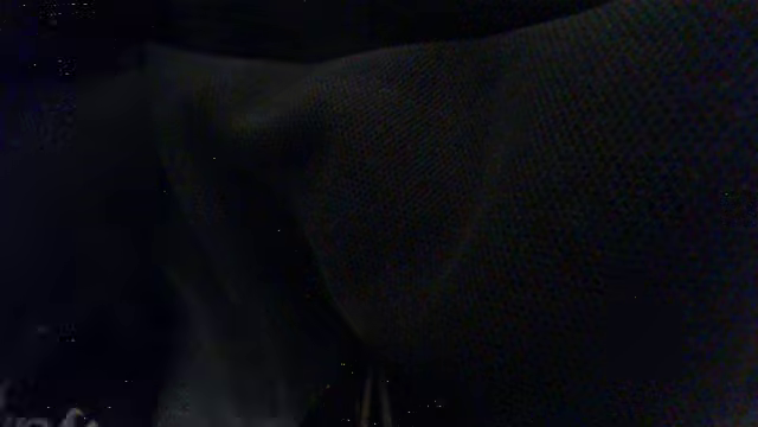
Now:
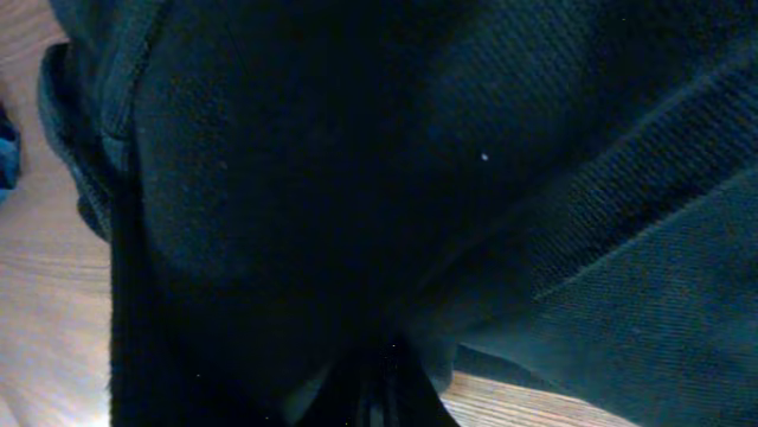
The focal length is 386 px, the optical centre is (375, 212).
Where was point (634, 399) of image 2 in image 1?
out of view
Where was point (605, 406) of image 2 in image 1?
out of view
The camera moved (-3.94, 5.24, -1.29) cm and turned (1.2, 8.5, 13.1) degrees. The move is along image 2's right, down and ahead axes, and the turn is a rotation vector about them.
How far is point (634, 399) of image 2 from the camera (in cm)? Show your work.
In image 1: out of view, so can't triangulate
Estimated depth ≈ 11.4 cm
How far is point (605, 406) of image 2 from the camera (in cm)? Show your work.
In image 1: out of view, so can't triangulate
Estimated depth ≈ 11.9 cm
